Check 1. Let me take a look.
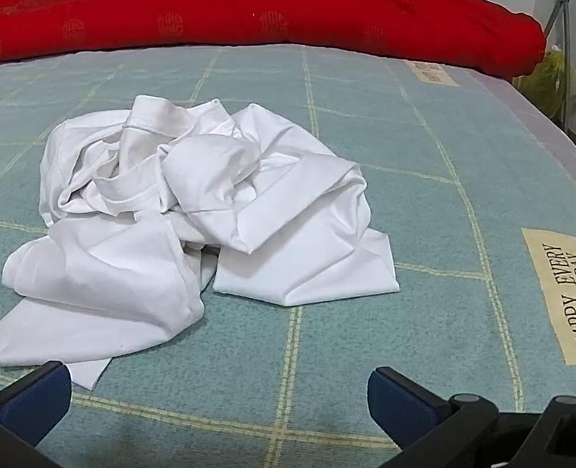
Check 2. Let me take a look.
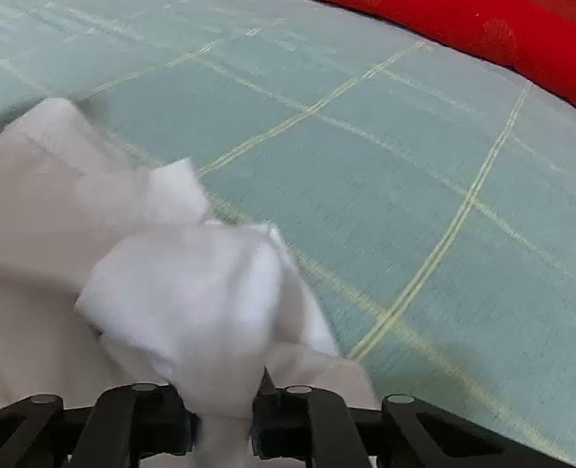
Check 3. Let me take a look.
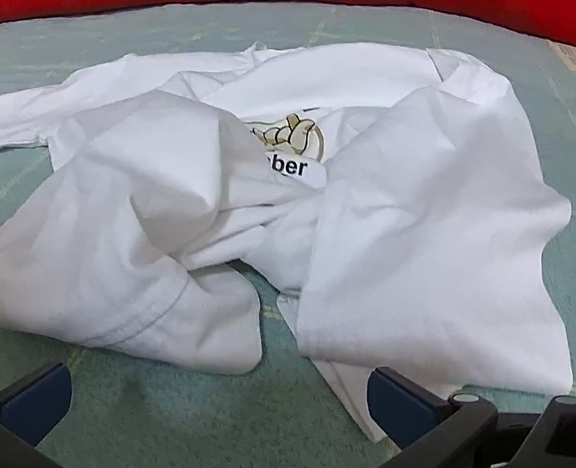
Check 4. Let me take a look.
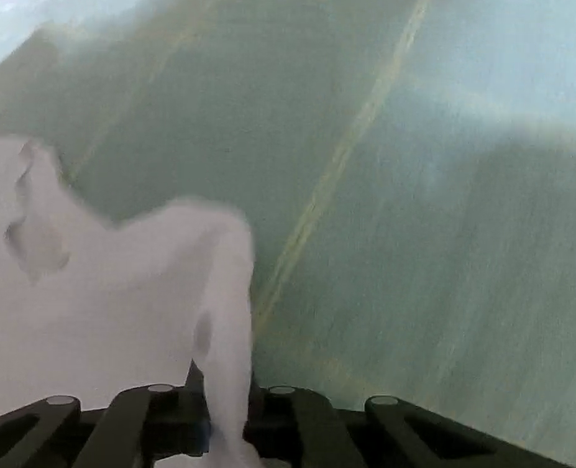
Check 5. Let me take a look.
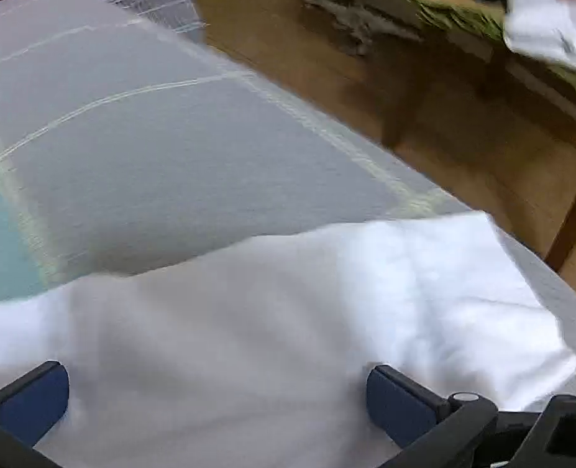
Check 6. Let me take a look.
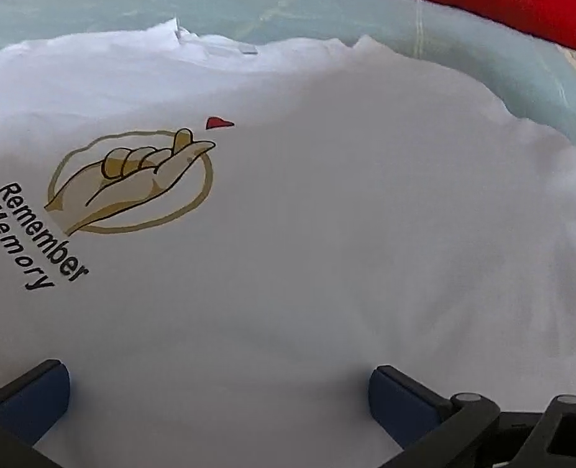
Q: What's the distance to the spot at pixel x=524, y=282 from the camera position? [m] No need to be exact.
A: around 0.17 m
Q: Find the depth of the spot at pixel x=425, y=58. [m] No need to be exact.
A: around 0.38 m
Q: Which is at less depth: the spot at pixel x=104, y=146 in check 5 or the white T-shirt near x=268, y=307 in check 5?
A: the white T-shirt near x=268, y=307 in check 5
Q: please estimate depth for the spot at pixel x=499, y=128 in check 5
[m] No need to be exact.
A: around 0.98 m
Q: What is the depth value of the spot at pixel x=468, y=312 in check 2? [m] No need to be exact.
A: around 0.27 m
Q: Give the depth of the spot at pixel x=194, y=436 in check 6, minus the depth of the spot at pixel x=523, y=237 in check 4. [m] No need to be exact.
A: -0.04 m
